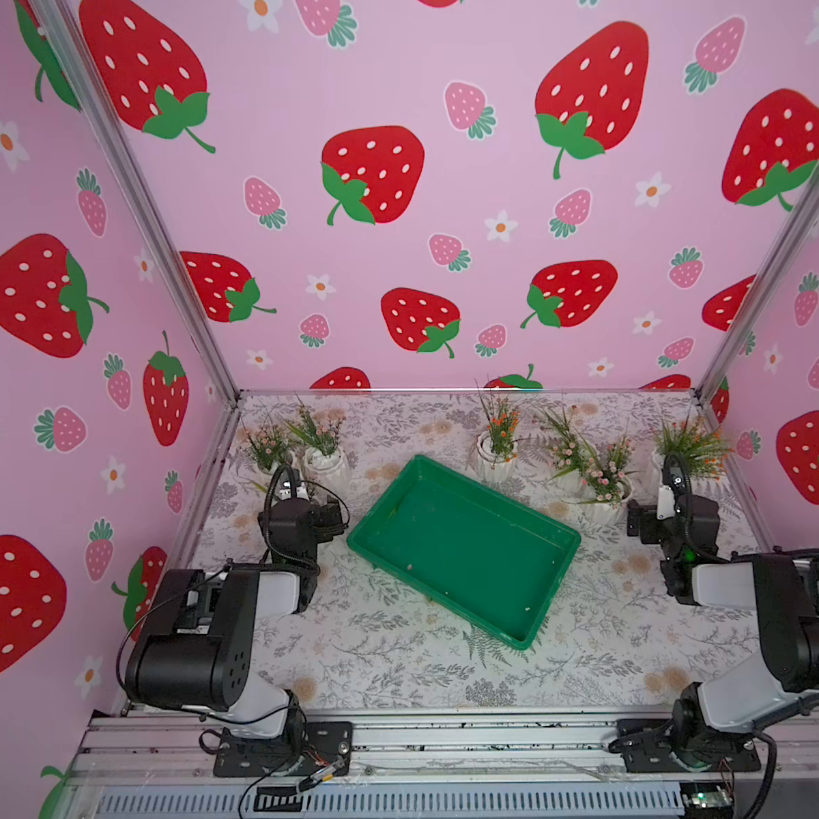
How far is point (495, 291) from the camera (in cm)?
106.2
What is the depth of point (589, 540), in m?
0.982
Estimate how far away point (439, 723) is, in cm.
78.9
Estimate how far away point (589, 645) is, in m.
0.856
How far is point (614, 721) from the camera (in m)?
0.788
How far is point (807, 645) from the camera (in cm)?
46.1
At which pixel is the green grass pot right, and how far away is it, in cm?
(696, 448), 96.2 cm
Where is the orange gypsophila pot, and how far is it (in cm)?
(496, 449), 104.3 cm
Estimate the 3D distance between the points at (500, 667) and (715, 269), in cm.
89.1
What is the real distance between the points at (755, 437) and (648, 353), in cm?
29.7
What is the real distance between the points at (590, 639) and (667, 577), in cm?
19.5
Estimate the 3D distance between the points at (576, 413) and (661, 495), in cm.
37.8
